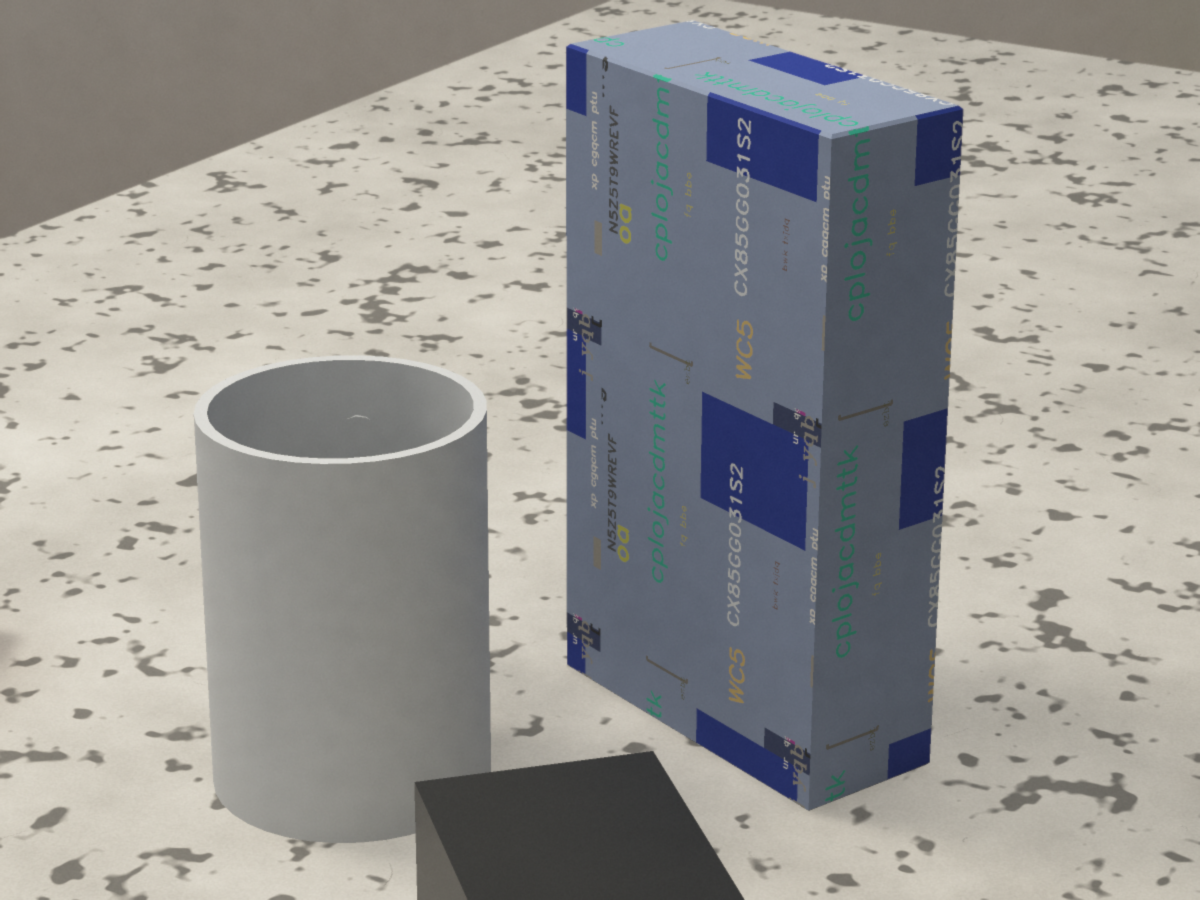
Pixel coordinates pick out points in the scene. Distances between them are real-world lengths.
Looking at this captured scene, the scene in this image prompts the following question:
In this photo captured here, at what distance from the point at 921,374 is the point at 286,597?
15.3 cm

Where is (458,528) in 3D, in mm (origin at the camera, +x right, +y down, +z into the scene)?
(-32, 18, 676)

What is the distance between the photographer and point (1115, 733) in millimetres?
742

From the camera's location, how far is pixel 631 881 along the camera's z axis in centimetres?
55.5

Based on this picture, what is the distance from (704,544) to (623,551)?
0.034 meters

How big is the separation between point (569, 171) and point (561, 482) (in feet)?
0.600

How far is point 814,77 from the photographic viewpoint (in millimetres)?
683

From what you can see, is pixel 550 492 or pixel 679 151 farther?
pixel 550 492

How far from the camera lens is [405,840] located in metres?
0.692

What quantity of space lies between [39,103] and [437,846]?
10.311 feet

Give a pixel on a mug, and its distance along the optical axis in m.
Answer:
[343,590], 0.666 m

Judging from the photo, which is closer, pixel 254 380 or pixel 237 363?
pixel 254 380

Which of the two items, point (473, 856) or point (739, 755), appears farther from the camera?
point (739, 755)

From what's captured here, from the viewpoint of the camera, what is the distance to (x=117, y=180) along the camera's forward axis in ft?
11.949

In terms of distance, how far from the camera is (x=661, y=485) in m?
0.721

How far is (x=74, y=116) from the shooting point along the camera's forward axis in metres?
3.613

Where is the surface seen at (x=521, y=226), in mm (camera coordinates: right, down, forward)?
(-29, -84, 1112)

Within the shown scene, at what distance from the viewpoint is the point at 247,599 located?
0.674 m
